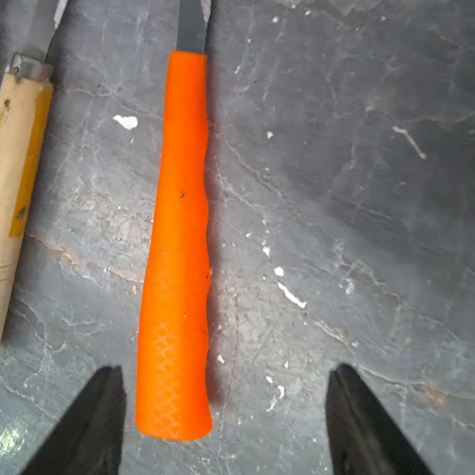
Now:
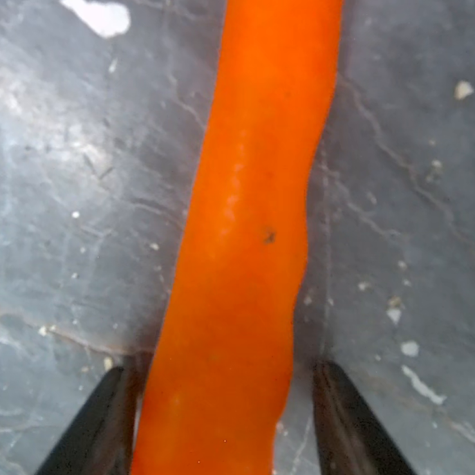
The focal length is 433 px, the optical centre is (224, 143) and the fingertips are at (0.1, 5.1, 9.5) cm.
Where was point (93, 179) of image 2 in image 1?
[126, 190]
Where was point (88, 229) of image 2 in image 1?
[124, 214]
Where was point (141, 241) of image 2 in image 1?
[146, 218]
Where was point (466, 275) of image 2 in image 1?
[296, 225]
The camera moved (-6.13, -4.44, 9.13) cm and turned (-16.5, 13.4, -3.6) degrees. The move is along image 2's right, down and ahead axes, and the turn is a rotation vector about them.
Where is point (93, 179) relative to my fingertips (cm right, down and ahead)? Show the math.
Match in image 1: (126, 190)
Lens distortion: small
Without the rotation = (126, 190) rotated by (16.5, -13.4, 3.6) degrees = (10, 52)
Disparity in y = 52 − 179 = -127 px
Pixels from centre = 52 − 143 = -91 px
Depth = (focal length × move down − pixels from centre × move ahead) ÷ disparity = (433 × (-4.44) − (-91) × 9.13) ÷ (-127) = (-1922.52 − (-830.83)) ÷ (-127) = -1091.69 ÷ (-127) = 8.6 cm
Right of the camera = (x − centre x) × depth ÷ focal length = (93 − 224) × 8.6 ÷ 433 = -2.6 cm
Down from the camera = (y − centre y) × depth ÷ focal length = (179 − 143) × 8.6 ÷ 433 = 0.7 cm
Offset = (right, down, depth) − fingertips = (-2.6, 0.7, 8.6) − (0.1, 5.1, 9.5) = (-2.7, -4.4, -0.9) cm
Between the fingers? no
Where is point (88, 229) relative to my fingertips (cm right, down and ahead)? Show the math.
Match in image 1: (124, 214)
Lens distortion: small
Without the rotation = (124, 214) rotated by (16.5, -13.4, 3.6) degrees = (8, 78)
Disparity in y = 78 − 229 = -151 px
Pixels from centre = 78 − 143 = -65 px
Depth = (focal length × move down − pixels from centre × move ahead) ÷ disparity = (433 × (-4.44) − (-65) × 9.13) ÷ (-151) = (-1922.52 − (-593.45)) ÷ (-151) = -1329.07 ÷ (-151) = 8.8 cm
Right of the camera ≈ -2.8 cm
Down from the camera ≈ 1.6 cm
Offset = (right, down, depth) − fingertips = (-2.8, 1.6, 8.8) − (0.1, 5.1, 9.5) = (-2.9, -3.5, -0.7) cm
Between the fingers? no
